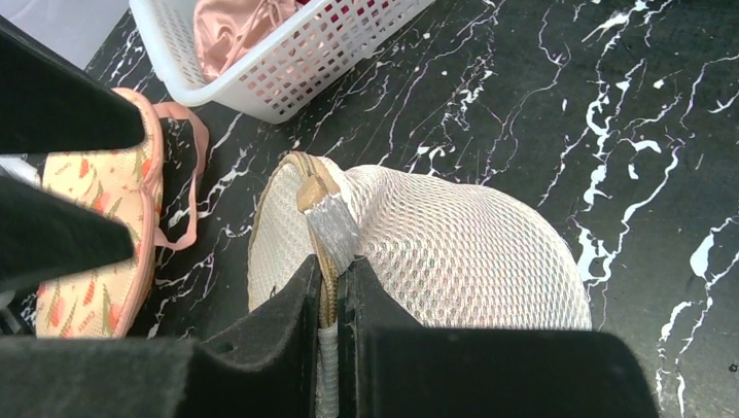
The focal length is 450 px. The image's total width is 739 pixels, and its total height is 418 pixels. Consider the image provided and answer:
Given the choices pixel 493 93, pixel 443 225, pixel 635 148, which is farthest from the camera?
pixel 493 93

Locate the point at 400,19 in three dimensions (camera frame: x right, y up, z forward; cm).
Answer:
(2.8, 16.8, 39.6)

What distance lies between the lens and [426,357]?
0.033 meters

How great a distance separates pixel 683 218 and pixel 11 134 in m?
0.328

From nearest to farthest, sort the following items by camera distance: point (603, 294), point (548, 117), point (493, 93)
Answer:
point (603, 294), point (548, 117), point (493, 93)

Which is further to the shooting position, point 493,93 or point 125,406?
point 493,93

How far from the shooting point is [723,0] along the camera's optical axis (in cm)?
30.9

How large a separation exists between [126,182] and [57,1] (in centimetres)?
38.3

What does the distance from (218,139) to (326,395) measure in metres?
0.390

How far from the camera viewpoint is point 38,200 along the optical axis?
0.300 feet

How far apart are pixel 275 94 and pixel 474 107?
0.548 feet

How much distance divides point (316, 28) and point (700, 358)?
325 millimetres

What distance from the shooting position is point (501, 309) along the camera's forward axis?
6.74 inches

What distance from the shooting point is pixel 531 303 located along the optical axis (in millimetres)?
180

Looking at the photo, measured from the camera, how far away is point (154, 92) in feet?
1.774

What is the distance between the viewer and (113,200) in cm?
39.9

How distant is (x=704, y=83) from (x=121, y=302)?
45.0 centimetres

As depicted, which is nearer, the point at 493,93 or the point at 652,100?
the point at 652,100

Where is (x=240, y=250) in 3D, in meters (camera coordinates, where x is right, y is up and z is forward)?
(-0.114, -0.037, 0.392)

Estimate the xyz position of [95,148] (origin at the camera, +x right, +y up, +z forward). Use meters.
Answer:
(-0.092, 0.020, 0.147)

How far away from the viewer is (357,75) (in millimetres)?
416

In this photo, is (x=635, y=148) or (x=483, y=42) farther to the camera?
(x=483, y=42)

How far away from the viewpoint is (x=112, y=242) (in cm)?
10.6
